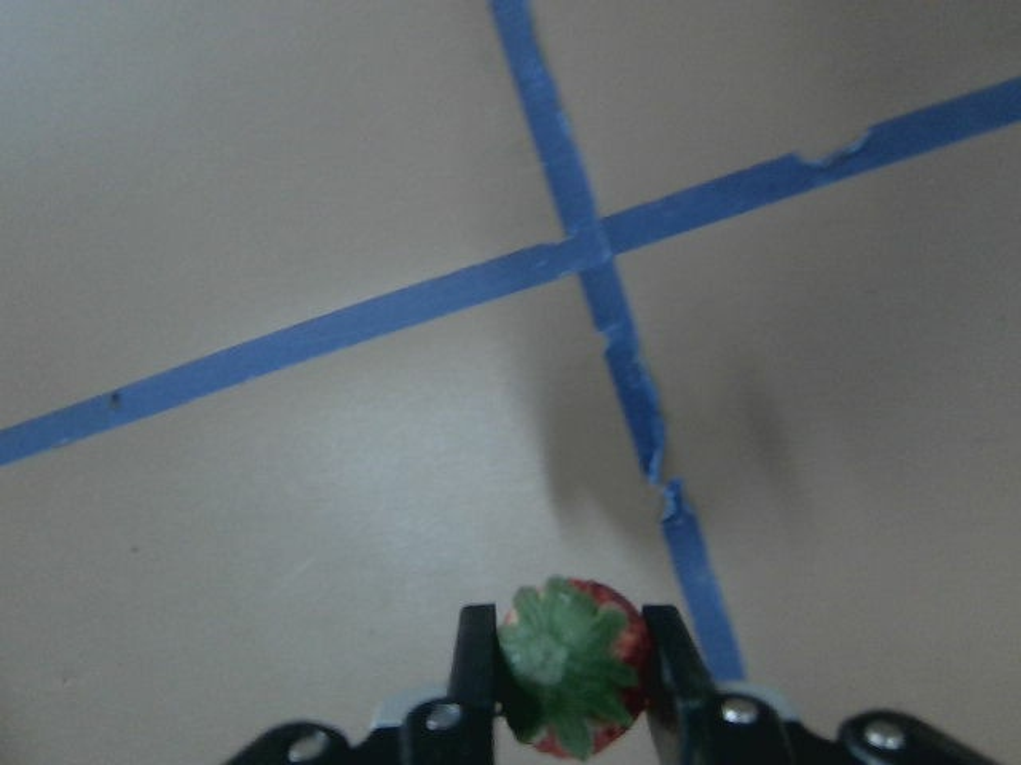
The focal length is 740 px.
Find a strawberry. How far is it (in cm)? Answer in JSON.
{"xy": [576, 646], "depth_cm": 13.5}
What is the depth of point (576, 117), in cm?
18.0
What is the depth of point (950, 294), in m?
0.176
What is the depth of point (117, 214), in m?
0.197
